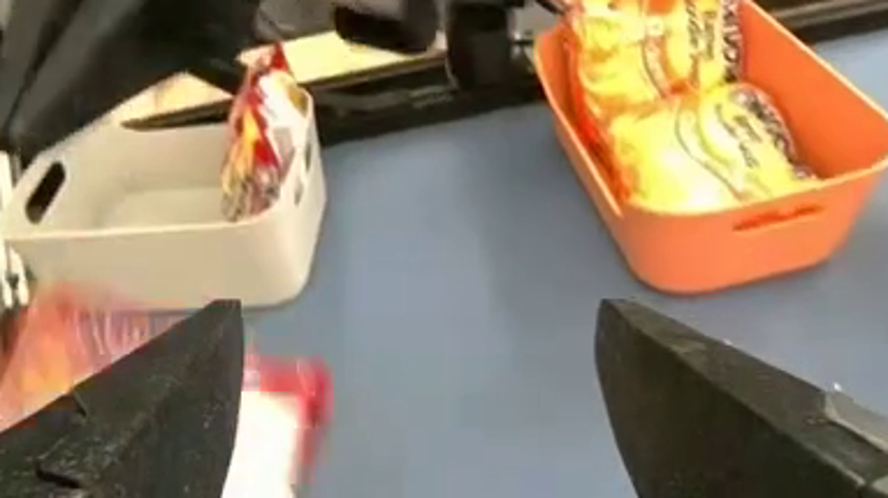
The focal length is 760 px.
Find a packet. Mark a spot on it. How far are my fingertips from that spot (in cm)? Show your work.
Where the fingertips would meet: pixel (439, 337), depth ≈ 10.9 cm
Packet: pixel (703, 156), depth ≈ 43.3 cm
Ahead = object depth − fingertip depth = 43.3 − 10.9 = 32.4 cm
Right of the fingertips ≈ 18.3 cm
Down from the fingertips ≈ -4.9 cm
Total distance = √(ahead² + right² + down²) = √(32.4² + 18.3² + (-4.9)²) = 37.5 cm
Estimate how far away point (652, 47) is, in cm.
48.1
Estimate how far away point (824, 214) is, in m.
0.374
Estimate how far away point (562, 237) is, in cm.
47.5
